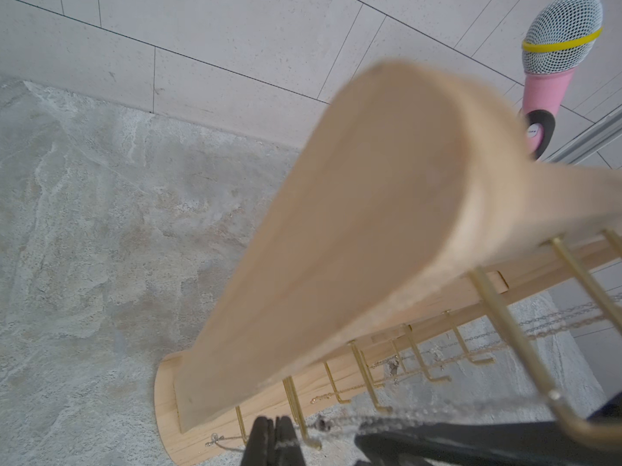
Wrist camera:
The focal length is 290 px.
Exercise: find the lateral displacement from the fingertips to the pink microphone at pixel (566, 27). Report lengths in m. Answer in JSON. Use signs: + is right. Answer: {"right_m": 0.237}
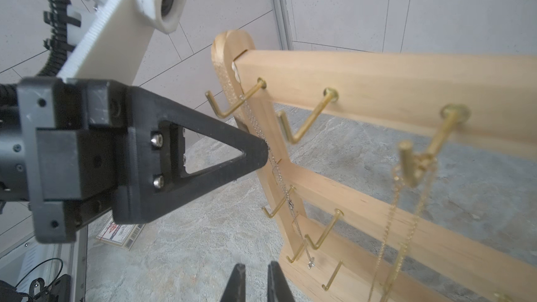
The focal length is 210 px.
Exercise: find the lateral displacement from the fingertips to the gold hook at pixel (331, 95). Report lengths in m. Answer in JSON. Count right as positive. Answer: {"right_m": 0.031}
